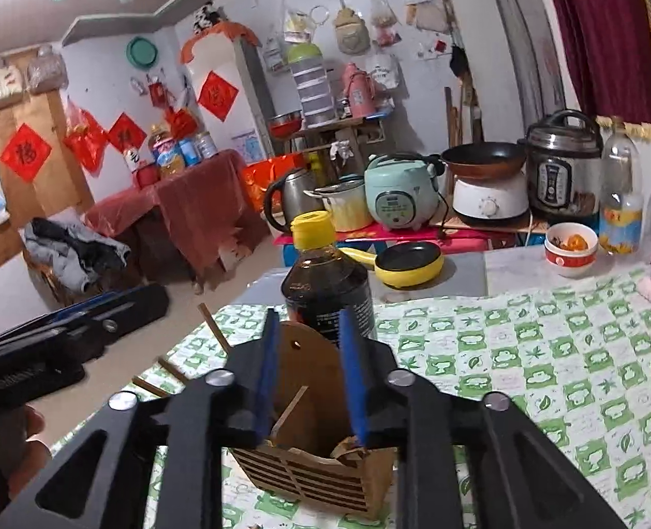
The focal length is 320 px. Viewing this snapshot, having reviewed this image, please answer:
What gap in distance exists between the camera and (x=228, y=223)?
204.8 centimetres

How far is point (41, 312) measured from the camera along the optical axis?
1.522 metres

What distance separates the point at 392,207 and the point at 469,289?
37.1cm

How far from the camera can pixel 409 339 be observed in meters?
0.483

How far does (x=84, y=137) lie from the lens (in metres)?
1.772

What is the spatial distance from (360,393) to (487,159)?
0.906 m

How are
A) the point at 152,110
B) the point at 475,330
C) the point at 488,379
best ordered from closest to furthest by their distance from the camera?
1. the point at 488,379
2. the point at 475,330
3. the point at 152,110

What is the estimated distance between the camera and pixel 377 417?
6.6cm

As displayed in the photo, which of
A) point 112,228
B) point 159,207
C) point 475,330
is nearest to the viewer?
point 475,330

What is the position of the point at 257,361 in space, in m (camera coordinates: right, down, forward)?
(-0.019, 0.027, 0.085)

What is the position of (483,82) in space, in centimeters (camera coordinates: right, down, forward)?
(106.1, -116.2, 165.2)

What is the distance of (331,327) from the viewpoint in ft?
0.798

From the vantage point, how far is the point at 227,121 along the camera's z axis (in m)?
2.280

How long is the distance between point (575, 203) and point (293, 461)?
838 millimetres

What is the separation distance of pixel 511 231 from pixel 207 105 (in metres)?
2.437

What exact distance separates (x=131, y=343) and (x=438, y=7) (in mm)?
2948

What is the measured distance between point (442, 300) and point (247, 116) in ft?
7.246

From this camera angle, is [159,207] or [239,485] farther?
[159,207]

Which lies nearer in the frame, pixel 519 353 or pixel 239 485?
pixel 239 485

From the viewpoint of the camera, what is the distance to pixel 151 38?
219.2 centimetres

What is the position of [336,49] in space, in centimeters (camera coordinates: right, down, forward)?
(10.3, -160.9, 200.8)

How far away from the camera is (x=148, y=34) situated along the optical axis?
2.148 meters
